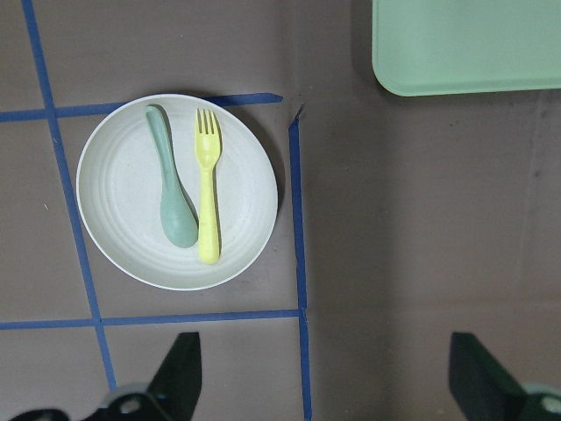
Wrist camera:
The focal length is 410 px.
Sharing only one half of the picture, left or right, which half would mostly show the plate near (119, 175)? left
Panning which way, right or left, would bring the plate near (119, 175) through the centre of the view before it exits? left
